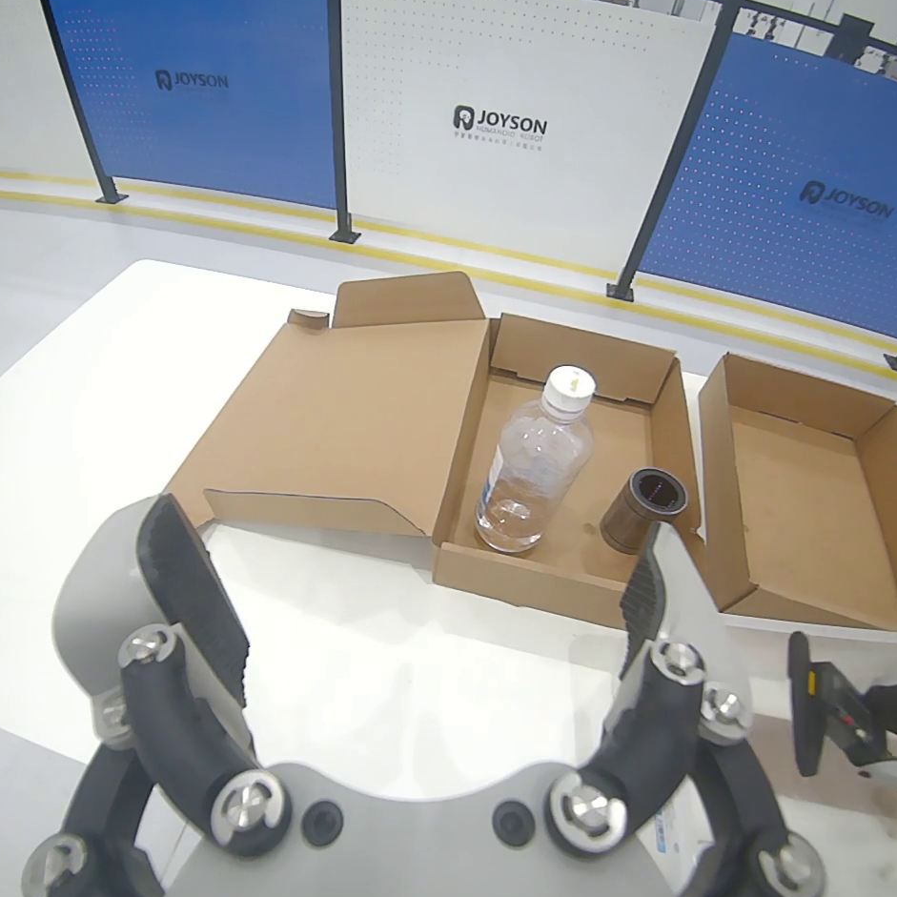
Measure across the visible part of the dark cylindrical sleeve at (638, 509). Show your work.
Real size ≈ 8.2 cm
Opposite edges: (604, 540), (674, 478)
Size in pixels = sqrt((674 - 604)^2 + (540 - 478)^2) = 94 px
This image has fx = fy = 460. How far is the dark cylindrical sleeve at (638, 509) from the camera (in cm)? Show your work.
Distance = focal length * real size / size in pixels = 460 * 8.2 / 94 = 40.1 cm
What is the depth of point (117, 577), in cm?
8.7
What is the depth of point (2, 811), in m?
0.816
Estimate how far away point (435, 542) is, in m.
0.365
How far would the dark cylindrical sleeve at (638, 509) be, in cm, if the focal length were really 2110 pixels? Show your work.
Distance = focal length * real size / size in pixels = 2110 * 8.2 / 94 = 184.1 cm
